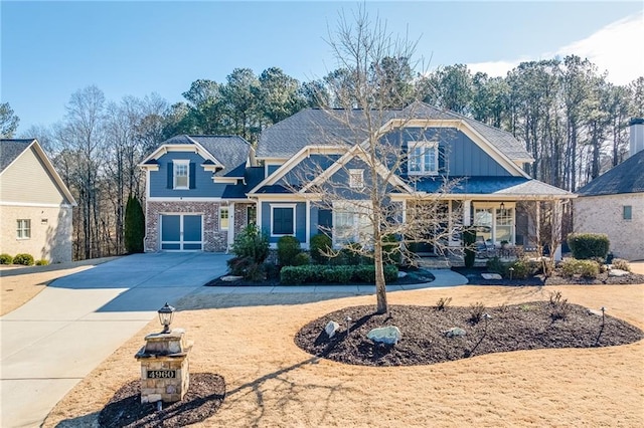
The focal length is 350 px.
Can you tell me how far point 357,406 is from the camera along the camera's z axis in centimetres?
424

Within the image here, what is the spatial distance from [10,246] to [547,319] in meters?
25.6

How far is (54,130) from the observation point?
3159cm

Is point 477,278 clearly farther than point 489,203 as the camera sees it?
No

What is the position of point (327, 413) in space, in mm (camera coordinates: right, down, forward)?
(65, 2329, 4094)

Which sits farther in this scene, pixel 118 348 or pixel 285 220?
pixel 285 220

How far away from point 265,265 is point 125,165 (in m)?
26.7

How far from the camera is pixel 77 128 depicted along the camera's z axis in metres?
30.8

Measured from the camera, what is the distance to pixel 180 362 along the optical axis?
14.4 feet

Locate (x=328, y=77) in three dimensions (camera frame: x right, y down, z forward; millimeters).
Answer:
(152, -3168, 8156)

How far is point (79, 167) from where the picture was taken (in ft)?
103

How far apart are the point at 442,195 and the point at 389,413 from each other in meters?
5.47

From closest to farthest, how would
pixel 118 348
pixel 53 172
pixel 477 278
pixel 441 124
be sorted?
pixel 118 348
pixel 477 278
pixel 441 124
pixel 53 172

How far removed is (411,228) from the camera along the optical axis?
7145 mm

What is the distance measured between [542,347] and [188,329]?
263 inches

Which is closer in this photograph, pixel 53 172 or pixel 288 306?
pixel 288 306

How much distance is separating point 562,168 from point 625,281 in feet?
82.1

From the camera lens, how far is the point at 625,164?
22.5 m

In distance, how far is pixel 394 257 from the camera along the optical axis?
1381cm

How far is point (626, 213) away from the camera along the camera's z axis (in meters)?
20.3

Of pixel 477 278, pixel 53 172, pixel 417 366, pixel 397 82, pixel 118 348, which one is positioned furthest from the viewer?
pixel 53 172

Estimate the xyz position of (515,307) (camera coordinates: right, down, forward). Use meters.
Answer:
(4.49, 2.18, 8.14)

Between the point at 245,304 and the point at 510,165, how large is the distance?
14.4m
